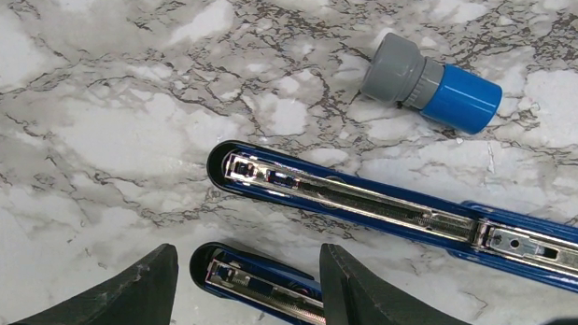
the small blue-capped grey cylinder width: 25 mm
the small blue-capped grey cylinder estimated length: 66 mm
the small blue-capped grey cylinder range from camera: 197 mm
